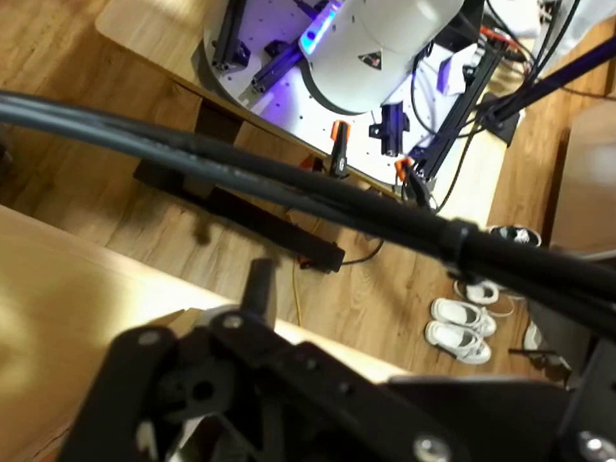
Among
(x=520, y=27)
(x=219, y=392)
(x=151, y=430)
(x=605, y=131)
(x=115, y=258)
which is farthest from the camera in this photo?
(x=605, y=131)

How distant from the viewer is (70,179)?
1.349 metres

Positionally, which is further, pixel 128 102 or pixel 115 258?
pixel 128 102

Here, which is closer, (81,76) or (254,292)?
(254,292)

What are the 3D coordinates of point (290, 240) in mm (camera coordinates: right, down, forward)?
(-54, 29, 1470)

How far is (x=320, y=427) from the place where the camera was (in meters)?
0.082

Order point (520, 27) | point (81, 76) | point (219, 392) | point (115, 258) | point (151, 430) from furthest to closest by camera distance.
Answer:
1. point (81, 76)
2. point (520, 27)
3. point (115, 258)
4. point (219, 392)
5. point (151, 430)

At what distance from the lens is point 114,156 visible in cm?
140.5

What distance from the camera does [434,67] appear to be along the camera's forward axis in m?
0.827

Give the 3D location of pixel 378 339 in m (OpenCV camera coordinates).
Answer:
(0.235, 0.361, 1.566)

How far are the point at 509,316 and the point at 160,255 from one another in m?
1.275

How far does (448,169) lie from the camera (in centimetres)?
80.4

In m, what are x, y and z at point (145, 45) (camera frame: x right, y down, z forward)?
(-0.231, -0.265, 0.676)

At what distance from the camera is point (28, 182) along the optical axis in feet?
4.301

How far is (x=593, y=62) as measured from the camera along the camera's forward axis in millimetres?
676

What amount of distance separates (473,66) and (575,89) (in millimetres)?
1668

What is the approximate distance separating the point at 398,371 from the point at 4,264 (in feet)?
1.796

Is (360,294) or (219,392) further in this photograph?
(360,294)

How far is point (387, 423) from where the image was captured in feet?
0.243

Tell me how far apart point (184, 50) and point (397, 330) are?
1.191 meters

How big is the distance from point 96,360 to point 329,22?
539 mm

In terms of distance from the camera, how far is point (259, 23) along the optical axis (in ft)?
2.389

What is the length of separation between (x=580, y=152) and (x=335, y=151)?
1669 millimetres
